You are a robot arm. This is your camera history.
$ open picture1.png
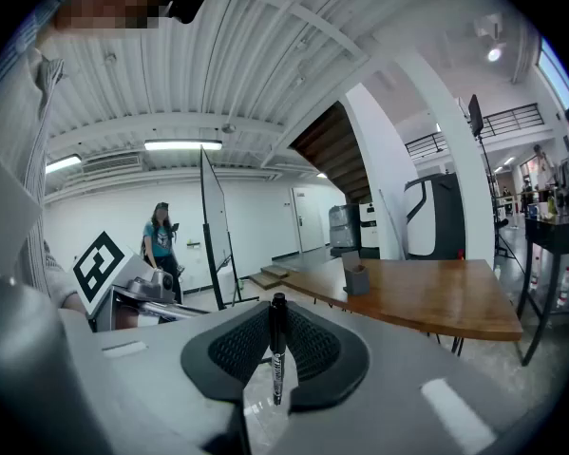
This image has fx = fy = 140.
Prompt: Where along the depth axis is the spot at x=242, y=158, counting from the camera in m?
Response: 2.94

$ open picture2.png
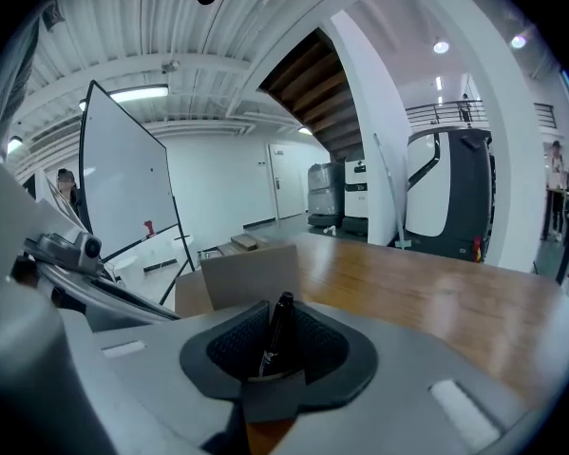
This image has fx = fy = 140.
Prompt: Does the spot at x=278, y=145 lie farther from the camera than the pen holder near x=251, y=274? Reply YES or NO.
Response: YES

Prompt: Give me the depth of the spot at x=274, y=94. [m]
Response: 1.73

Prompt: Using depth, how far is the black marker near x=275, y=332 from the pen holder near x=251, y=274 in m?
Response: 0.05

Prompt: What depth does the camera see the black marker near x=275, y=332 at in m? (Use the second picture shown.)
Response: 0.09

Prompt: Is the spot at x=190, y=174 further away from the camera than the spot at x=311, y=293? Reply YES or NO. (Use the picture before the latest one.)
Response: YES

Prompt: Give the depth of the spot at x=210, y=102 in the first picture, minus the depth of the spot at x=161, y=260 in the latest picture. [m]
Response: -0.75

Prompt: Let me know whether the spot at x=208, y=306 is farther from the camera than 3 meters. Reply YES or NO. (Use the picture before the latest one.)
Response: NO

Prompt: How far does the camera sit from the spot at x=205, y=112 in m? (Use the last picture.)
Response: 2.04

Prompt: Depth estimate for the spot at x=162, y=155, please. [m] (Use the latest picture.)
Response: 1.08

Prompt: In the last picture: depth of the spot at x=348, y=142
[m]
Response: 2.28

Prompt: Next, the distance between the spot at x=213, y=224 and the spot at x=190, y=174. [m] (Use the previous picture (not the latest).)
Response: 2.31

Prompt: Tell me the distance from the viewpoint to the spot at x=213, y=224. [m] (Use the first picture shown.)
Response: 1.00

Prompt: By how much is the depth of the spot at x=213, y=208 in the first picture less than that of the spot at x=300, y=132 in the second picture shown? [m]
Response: 2.52

